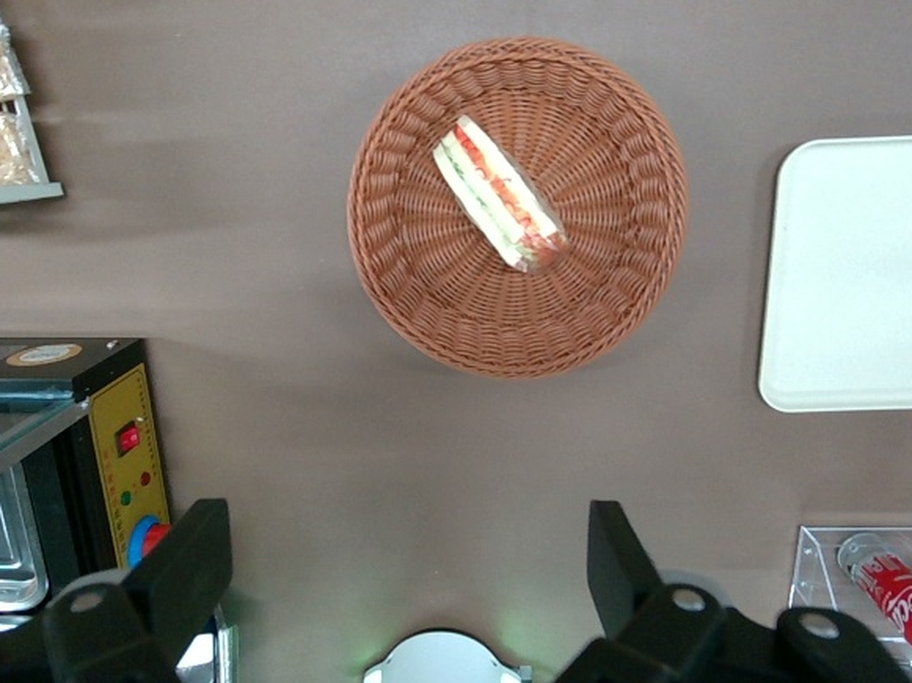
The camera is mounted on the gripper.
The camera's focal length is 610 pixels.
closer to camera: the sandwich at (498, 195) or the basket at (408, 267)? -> The sandwich, I think.
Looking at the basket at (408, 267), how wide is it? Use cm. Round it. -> Somewhere near 29 cm.
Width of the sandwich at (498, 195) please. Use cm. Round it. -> I'd say 5 cm.
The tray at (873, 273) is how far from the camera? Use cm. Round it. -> The tray at (873, 273) sits about 58 cm away.
